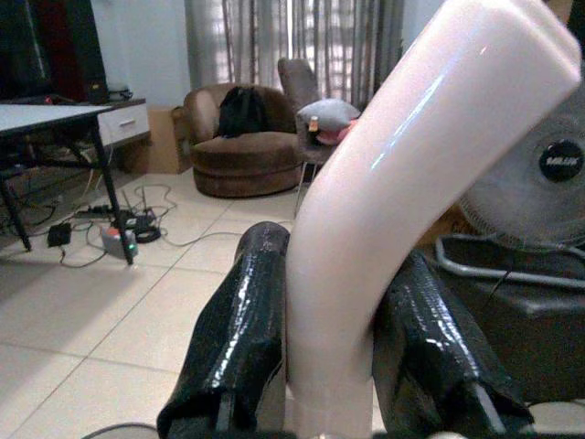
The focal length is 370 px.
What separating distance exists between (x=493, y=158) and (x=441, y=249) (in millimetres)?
1017

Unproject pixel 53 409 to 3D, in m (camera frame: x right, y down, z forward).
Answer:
(-0.612, 0.494, 0.945)

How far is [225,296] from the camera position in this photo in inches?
2.52

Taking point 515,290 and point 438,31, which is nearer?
point 438,31

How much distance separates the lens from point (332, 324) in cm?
7.0

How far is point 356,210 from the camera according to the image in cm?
6.4

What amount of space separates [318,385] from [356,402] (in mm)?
12

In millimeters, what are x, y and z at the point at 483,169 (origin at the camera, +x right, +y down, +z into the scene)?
(33, -8, 63)

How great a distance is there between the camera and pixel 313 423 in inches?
3.25

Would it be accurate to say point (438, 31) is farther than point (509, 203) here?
No

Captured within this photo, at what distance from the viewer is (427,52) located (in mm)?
61

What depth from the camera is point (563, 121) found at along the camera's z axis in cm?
82.2

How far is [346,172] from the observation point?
0.065 meters

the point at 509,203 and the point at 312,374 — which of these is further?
the point at 509,203

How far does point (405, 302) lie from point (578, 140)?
99.3cm

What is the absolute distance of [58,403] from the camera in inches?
37.72

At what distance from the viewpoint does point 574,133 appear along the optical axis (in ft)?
2.691

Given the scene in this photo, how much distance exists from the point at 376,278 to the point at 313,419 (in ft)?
0.127

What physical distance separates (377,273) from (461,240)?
110.5 cm

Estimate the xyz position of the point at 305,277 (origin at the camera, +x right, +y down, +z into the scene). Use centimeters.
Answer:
(0.3, 1.2, 7.0)

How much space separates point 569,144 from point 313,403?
0.983 m
